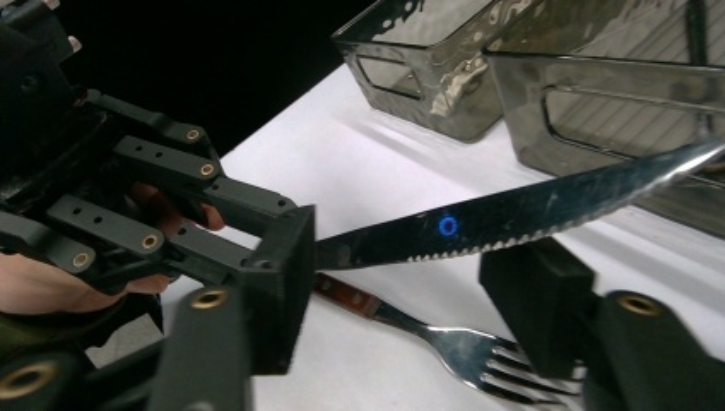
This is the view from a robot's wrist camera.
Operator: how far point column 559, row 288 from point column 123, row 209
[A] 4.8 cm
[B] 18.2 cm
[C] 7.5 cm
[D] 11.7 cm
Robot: B
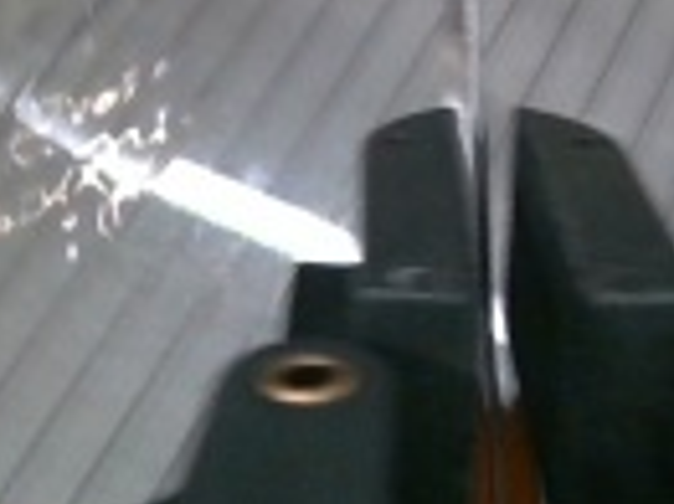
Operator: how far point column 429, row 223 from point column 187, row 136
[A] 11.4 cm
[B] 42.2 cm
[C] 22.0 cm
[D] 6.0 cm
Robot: A
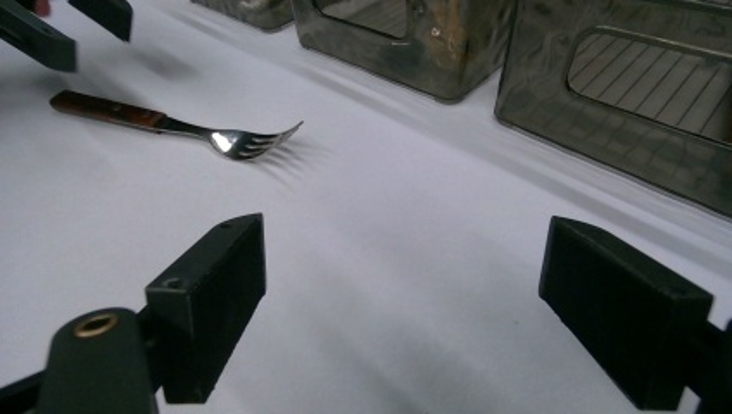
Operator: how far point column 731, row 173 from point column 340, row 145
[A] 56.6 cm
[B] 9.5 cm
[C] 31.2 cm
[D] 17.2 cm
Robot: D
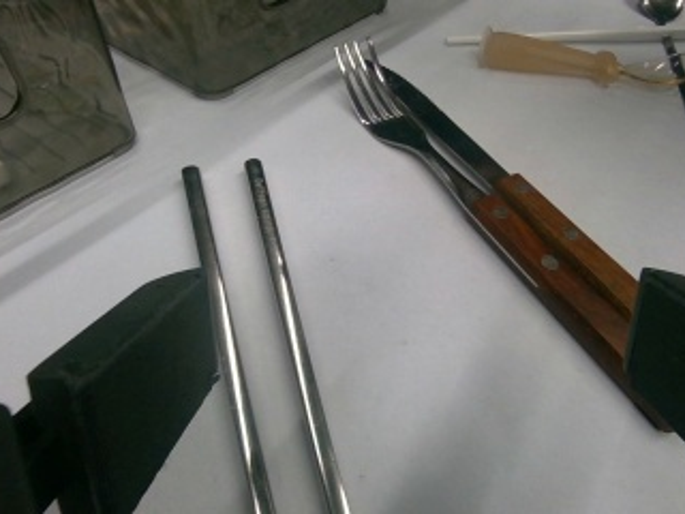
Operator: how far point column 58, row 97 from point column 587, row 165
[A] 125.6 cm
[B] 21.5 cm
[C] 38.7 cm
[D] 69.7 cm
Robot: B
